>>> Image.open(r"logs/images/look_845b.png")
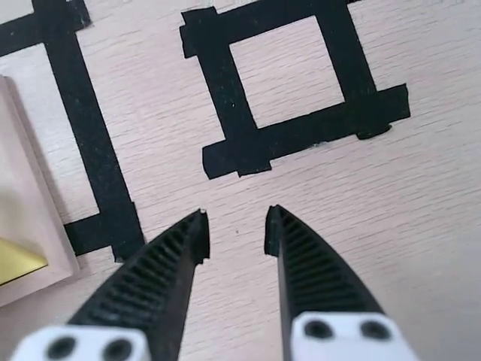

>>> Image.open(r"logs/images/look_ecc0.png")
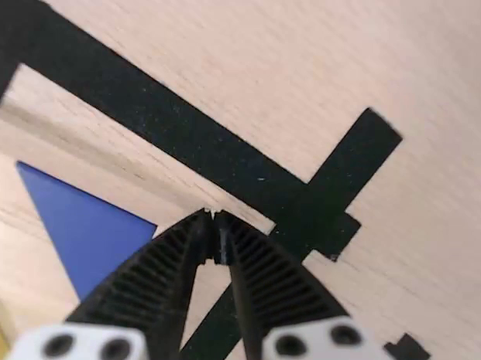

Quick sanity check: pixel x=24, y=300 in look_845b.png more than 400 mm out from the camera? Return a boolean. false
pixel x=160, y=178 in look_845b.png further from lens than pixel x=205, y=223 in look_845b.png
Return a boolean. true
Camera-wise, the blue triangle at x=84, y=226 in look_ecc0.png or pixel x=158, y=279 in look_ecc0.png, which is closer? pixel x=158, y=279 in look_ecc0.png
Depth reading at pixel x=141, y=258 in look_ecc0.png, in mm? 101 mm
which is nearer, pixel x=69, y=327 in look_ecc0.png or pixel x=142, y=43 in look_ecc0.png pixel x=69, y=327 in look_ecc0.png
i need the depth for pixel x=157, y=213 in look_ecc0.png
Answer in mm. 125 mm
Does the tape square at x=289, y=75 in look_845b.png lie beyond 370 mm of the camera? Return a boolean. false
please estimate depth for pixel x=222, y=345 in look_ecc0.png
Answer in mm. 144 mm
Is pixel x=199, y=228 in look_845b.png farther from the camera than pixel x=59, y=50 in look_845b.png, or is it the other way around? pixel x=59, y=50 in look_845b.png
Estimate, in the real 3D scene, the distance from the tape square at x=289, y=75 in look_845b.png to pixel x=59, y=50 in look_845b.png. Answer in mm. 130 mm
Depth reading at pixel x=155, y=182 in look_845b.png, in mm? 189 mm
